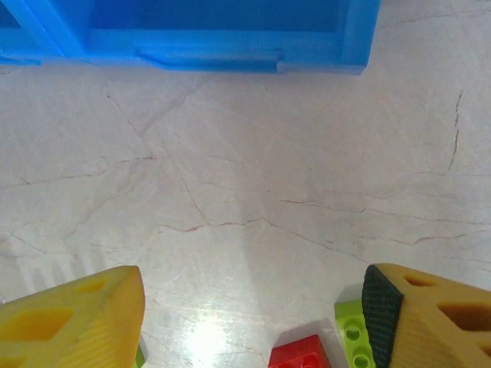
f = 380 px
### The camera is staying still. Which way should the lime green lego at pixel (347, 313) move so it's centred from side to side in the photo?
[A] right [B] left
[B]

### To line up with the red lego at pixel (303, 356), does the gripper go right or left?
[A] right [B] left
[A]

